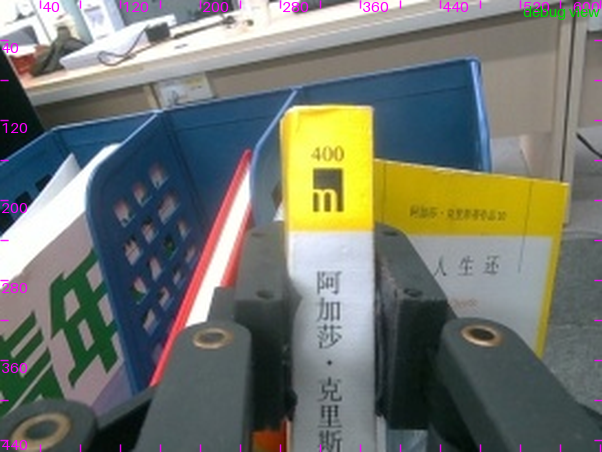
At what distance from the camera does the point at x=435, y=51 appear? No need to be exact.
Approx. 1.3 meters
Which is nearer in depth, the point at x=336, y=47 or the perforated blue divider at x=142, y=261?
The perforated blue divider at x=142, y=261
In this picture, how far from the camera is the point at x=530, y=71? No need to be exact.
Approx. 1.3 meters
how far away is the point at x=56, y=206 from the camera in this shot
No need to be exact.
Approx. 0.2 meters
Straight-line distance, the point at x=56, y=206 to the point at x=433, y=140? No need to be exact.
Approx. 0.2 meters
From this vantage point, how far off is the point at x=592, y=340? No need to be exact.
Approx. 1.2 meters
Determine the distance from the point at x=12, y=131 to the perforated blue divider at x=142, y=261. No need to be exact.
Approx. 1.3 meters
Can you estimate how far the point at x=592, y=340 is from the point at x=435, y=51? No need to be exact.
Approx. 0.8 meters
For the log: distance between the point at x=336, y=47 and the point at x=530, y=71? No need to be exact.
Approx. 0.5 meters
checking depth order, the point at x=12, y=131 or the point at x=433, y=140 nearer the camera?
The point at x=433, y=140
